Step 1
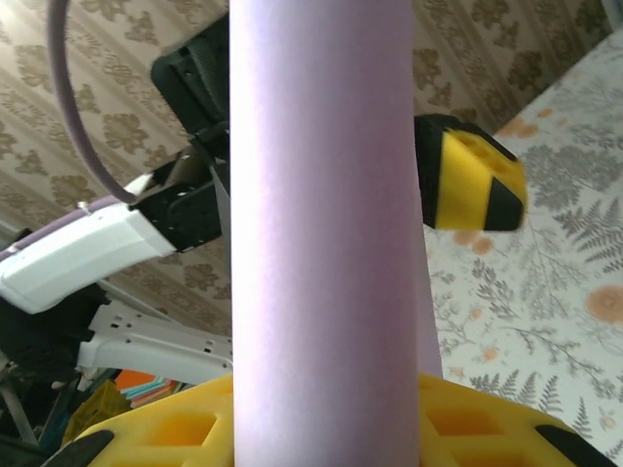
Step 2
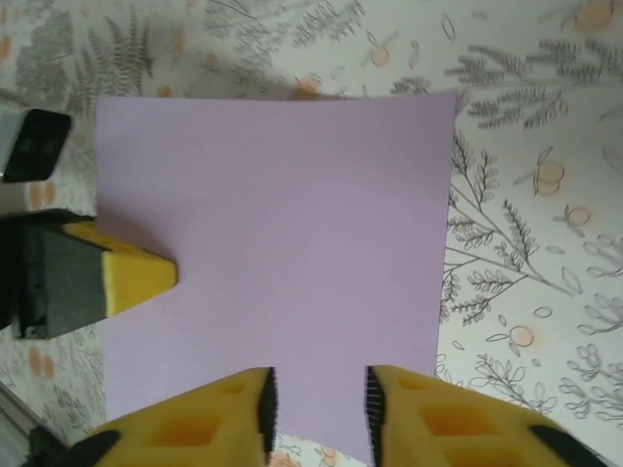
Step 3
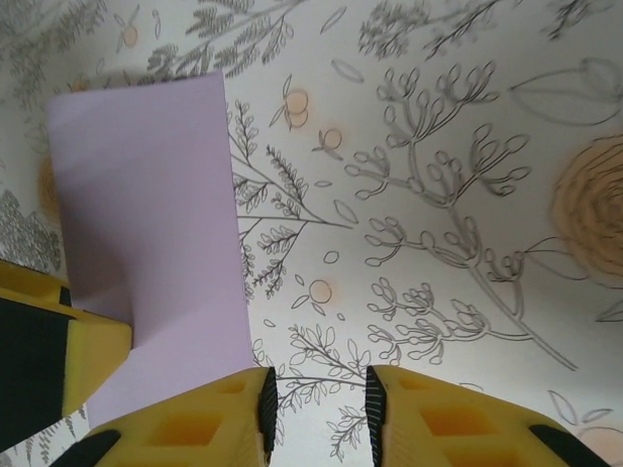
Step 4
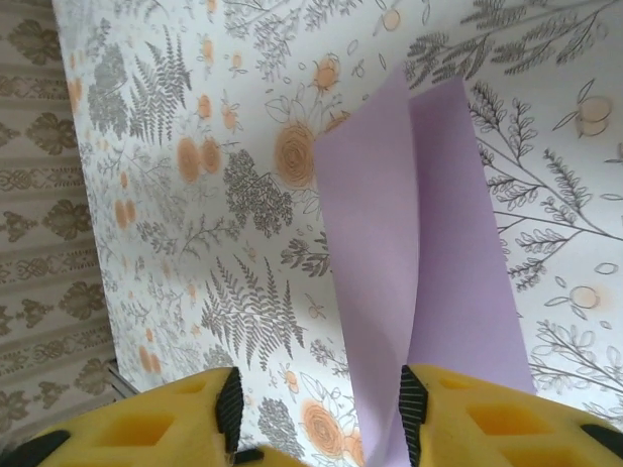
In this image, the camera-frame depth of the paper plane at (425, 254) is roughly 193 millimetres.
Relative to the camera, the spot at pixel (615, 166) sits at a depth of 135 millimetres.
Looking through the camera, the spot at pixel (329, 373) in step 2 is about 226 millimetres away.
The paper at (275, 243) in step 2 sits 230 millimetres from the camera.
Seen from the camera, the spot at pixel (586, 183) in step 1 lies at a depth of 492 millimetres.
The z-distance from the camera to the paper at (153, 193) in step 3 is 185 millimetres.
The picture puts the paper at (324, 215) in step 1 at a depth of 54 millimetres.
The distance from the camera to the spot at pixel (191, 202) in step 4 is 368 millimetres.
